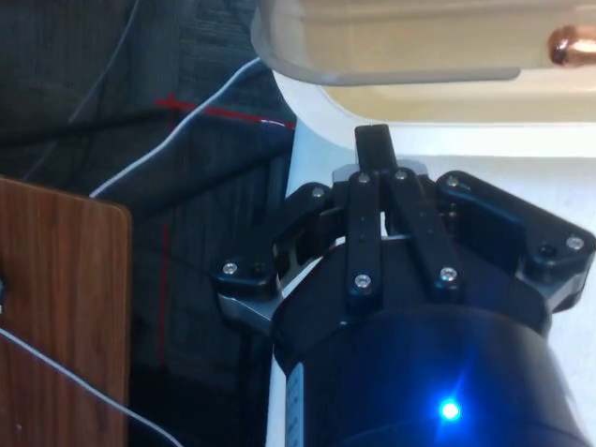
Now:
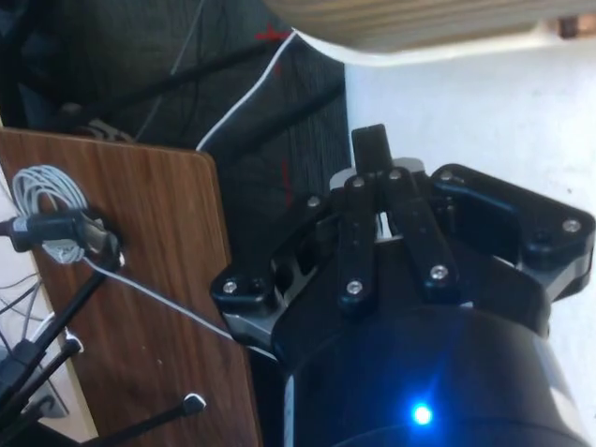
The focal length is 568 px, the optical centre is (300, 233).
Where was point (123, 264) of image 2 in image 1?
[1, 313]
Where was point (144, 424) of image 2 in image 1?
out of view
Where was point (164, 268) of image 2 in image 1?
[49, 322]
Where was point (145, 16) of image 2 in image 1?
[39, 60]
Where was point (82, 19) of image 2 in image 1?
out of view
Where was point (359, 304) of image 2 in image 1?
moved
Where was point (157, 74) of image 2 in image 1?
[41, 119]
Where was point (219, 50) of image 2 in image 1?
[115, 107]
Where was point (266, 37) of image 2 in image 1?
[166, 105]
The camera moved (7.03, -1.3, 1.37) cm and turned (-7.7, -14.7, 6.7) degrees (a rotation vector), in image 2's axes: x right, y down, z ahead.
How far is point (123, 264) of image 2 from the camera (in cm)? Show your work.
In image 1: (1, 313)
Lens distortion: small
With the camera's turn undone = (1, 313) rotated by (7.7, 14.7, -6.7) degrees = (176, 255)
Disparity in x = 176 − 123 = 53 px
Pixels from centre = 176 − 300 = -124 px
Depth = (focal length × move right − pixels from centre × move ahead) ÷ disparity = (568 × 7.03 − (-124) × 1.37) ÷ 53 = (3993.04 − (-169.88)) ÷ 53 = 4162.92 ÷ 53 = 78.5 cm
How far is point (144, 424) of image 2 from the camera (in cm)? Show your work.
In image 1: out of view, so can't triangulate
Depth by eye ≈ 78.3 cm
